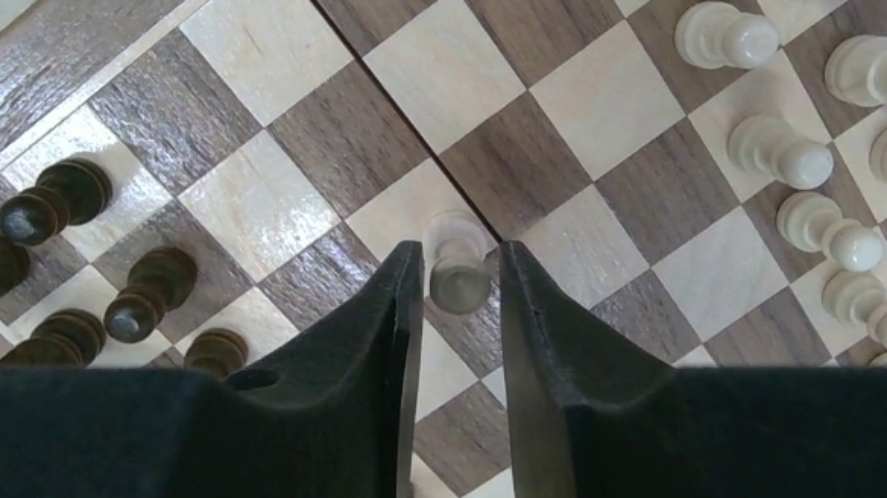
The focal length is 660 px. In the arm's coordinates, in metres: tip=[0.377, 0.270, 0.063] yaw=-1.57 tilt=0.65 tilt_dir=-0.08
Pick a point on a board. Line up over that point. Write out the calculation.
Board: at (413, 69)
Spot straight below the gripper: (460, 252)
Error right in the picture ≈ -0.010 m
Error up in the picture ≈ 0.039 m
Picture right, in the arm's axes = (cos(yaw), sin(yaw)) = (cos(-1.57), sin(-1.57)) = (0.001, -1.000)
Picture up, in the arm's axes = (-sin(yaw), cos(yaw)) = (1.000, 0.001)
Move = error right × picture right + error up × picture up = -0.010 × (0.001, -1.000) + 0.039 × (1.000, 0.001) = (0.039, 0.010) m
New position = tip + move = (0.377, 0.270) + (0.039, 0.010) = (0.416, 0.280) m
Distance to move = √(0.039² + 0.010²) = 0.040 m
Lined up before moving (within 0.02 m)? 0.040 ≥ 0.02, so no
